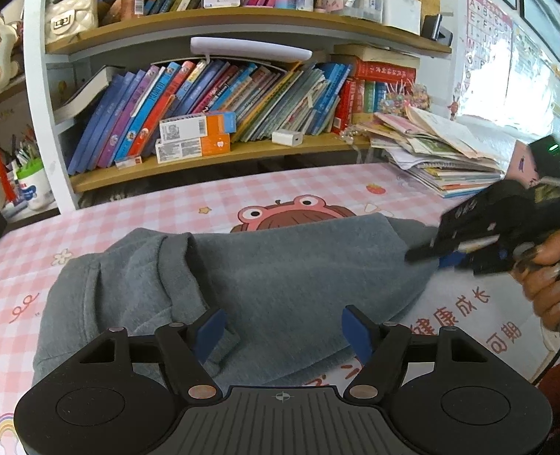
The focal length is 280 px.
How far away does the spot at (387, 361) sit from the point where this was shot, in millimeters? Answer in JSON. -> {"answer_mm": 69}
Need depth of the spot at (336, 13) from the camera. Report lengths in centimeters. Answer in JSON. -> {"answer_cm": 41.7}
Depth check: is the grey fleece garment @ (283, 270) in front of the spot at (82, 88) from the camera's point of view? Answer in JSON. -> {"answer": true}
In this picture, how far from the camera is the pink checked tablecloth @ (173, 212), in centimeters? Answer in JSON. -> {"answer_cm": 41.2}
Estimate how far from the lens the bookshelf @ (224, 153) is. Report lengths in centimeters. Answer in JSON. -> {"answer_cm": 52.0}
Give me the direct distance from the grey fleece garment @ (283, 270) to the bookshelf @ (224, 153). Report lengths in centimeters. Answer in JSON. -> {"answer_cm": 33.1}
